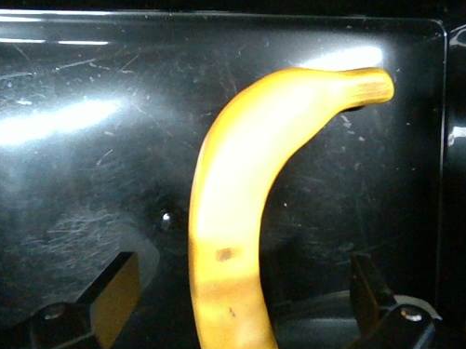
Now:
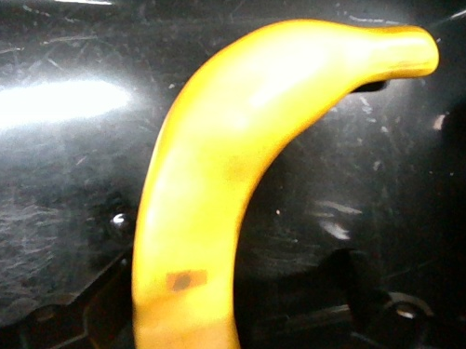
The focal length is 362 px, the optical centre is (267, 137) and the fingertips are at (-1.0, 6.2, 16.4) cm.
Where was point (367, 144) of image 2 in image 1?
[349, 150]
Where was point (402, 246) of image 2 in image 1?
[379, 225]
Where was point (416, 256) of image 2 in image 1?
[390, 232]
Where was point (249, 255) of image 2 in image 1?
[265, 238]
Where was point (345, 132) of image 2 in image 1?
[332, 142]
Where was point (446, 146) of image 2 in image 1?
[407, 148]
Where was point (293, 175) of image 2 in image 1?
[295, 176]
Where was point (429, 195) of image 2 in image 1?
[397, 186]
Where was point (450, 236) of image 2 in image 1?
[415, 215]
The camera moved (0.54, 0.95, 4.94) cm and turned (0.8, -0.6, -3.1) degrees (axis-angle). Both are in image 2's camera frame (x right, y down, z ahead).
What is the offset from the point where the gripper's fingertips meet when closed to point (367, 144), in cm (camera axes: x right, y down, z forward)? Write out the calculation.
Match in image 1: (349, 150)
Lens distortion: small
With the camera's turn undone = (349, 150) rotated by (-0.8, 0.6, 3.1) degrees = (352, 160)
Disparity in y = 160 - 144 = 16 px
Pixels from centre = 160 - 137 = 23 px
Depth = (focal length · move down - pixels from centre · move ahead) / disparity = (362 · 0.95 - 23 · 4.94) / 16 = (343.9 - 113.62) / 16 = 230.28 / 16 = 14.4 cm
Right of the camera = (x - centre x) · depth / focal length = (367 - 267) · 14.4 / 362 = 4.0 cm
Down from the camera = (y - centre y) · depth / focal length = (144 - 137) · 14.4 / 362 = 0.3 cm
From the fingertips = (right, down, depth) - fingertips = (4.0, 0.3, 14.4) - (-1.0, 6.2, 16.4) = (5.0, -5.9, -2.0) cm
Would closing now pinch that exact spot? no
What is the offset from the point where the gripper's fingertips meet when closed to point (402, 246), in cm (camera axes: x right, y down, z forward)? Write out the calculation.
Match in image 1: (379, 225)
Lens distortion: small
With the camera's turn undone = (379, 225) rotated by (-0.8, 0.6, 3.1) degrees = (378, 237)
Disparity in x = 378 - 402 = -24 px
Pixels from centre = 378 - 267 = 111 px
Depth = (focal length · move right - pixels from centre · move ahead) / disparity = (362 · 0.54 - 111 · 4.94) / (-24) = (195.48 - 548.34) / (-24) = -352.86 / (-24) = 14.7 cm
Right of the camera = (x - centre x) · depth / focal length = (402 - 267) · 14.7 / 362 = 5.5 cm
Down from the camera = (y - centre y) · depth / focal length = (246 - 137) · 14.7 / 362 = 4.4 cm
From the fingertips = (right, down, depth) - fingertips = (5.5, 4.4, 14.7) - (-1.0, 6.2, 16.4) = (6.5, -1.8, -1.7) cm
Would closing now pinch that exact spot? no
